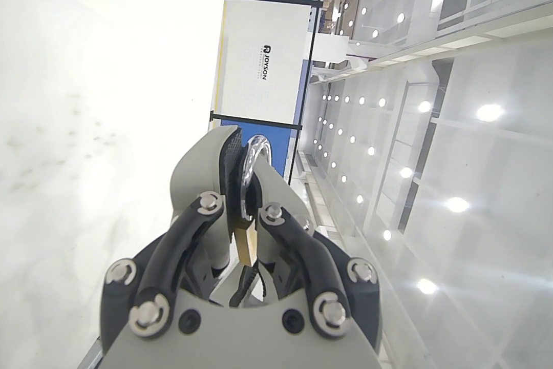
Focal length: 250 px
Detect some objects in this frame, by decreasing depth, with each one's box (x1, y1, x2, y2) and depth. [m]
- ceiling light: [417, 278, 438, 295], 4.347 m
- ceiling light: [446, 197, 470, 213], 4.016 m
- ceiling light: [476, 104, 503, 122], 3.642 m
- blue partition panel: [221, 120, 291, 177], 2.980 m

